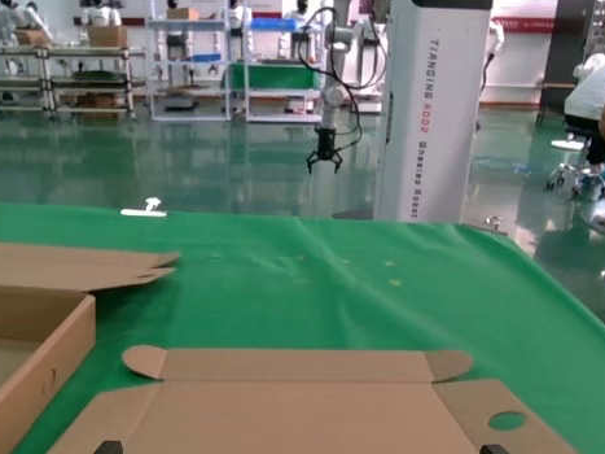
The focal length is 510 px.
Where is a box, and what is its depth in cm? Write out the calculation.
Position in the image: (292, 448)
Edges: (56, 444), (574, 451)
Span in the image = √((574 - 56)² + (451 - 444)²) = 518 px
True span ≈ 33.9 cm
Distance = focal length · true span / span in the image = 510 · 33.9 / 518 = 33.4 cm
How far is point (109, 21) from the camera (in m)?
5.954
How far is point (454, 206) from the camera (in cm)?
171.9
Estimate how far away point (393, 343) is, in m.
0.516
